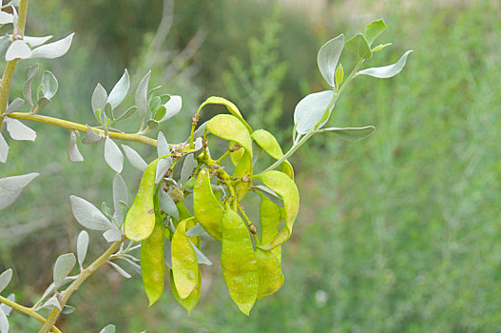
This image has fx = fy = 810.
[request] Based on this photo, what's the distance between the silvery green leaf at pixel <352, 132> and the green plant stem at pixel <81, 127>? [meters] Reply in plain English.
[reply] I'd say 0.124 meters.
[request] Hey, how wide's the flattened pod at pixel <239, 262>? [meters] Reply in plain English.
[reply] I'd put it at 0.015 meters.
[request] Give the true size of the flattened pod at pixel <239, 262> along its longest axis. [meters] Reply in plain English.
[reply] My estimate is 0.048 meters.
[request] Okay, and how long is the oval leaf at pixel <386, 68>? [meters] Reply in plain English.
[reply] Looks like 0.028 meters.
